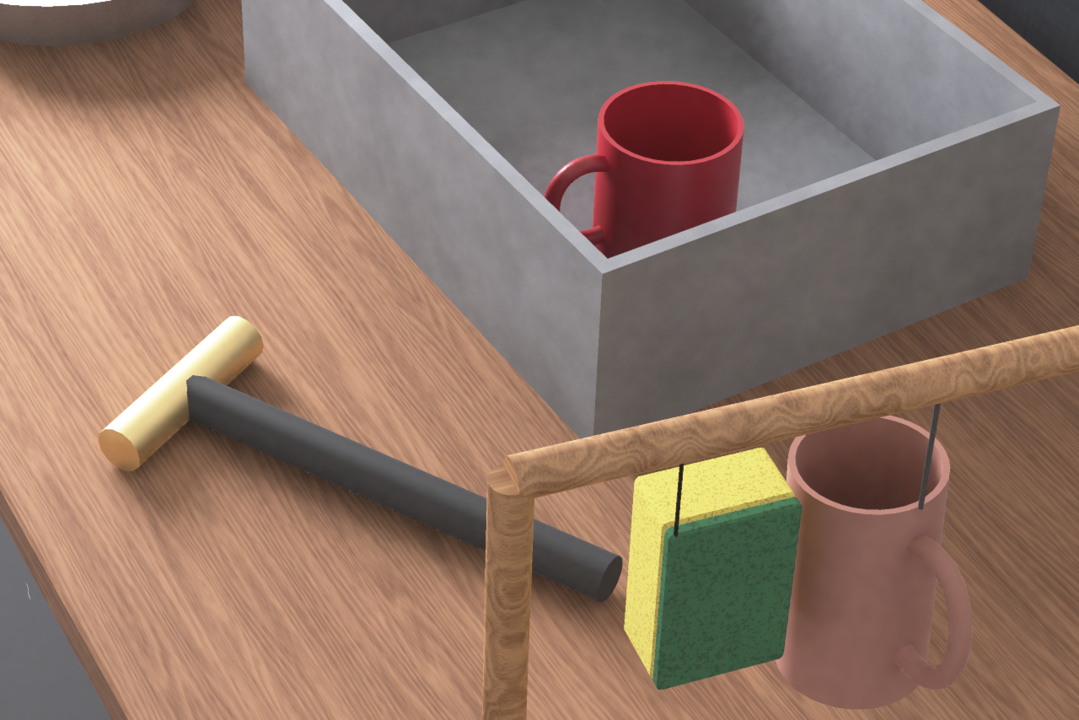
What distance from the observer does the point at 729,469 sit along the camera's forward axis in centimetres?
107.3

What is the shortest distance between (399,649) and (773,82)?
1.775 ft

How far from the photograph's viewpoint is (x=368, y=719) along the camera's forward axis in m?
1.256

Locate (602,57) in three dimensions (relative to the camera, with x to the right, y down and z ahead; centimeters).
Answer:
(4.0, -19.2, 169.0)

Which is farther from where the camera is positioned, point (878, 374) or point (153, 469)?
point (153, 469)

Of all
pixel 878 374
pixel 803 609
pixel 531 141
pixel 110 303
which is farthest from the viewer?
pixel 531 141

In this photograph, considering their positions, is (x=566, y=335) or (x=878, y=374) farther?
(x=566, y=335)

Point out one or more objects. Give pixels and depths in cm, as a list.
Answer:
- hammer (327,456): 136.4 cm

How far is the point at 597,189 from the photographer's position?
59.10 inches

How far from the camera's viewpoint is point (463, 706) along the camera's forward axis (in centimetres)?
126.4

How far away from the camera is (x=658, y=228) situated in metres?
1.480

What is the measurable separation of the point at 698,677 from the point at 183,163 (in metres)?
0.619

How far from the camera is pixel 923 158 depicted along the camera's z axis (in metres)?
1.417

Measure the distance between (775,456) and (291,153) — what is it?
1.253 feet

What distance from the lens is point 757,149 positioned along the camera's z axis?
161.7 cm

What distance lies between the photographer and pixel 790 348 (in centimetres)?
144.8

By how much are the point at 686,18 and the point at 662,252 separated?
419 mm

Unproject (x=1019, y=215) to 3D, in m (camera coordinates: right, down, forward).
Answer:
(0.270, -0.081, 1.493)
